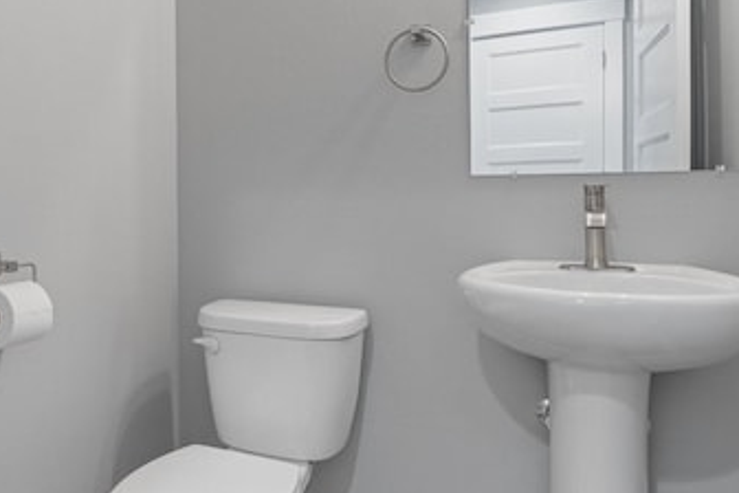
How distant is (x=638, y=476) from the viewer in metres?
1.39

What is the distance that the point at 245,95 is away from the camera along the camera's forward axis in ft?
6.01

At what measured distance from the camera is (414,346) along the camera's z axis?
1.74 m

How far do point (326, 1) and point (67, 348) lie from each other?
3.65 feet

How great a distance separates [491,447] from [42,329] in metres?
1.08

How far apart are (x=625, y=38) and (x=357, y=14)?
2.06 ft

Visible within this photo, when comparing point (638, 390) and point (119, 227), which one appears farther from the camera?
point (119, 227)

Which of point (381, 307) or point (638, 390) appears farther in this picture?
point (381, 307)

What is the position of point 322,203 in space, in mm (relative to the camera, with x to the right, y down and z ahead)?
(-135, -117, 1781)

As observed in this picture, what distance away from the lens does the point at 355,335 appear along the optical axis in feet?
5.45

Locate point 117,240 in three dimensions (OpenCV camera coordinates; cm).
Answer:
(-66, -1, 165)

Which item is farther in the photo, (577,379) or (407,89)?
(407,89)

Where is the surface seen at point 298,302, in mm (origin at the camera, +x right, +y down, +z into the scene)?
(-204, 152, 1815)

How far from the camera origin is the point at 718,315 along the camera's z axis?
3.91 ft

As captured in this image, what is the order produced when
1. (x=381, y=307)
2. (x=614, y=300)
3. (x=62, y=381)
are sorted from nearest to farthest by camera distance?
(x=614, y=300) → (x=62, y=381) → (x=381, y=307)

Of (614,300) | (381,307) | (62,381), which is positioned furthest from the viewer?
(381,307)

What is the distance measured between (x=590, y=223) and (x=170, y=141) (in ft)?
3.75

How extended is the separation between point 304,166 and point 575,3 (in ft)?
2.46

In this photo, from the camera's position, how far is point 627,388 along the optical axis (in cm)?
137

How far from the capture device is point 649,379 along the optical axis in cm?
145

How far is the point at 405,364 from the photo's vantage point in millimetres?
1752

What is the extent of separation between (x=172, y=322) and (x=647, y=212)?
1270 millimetres

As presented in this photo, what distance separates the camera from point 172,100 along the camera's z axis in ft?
6.19
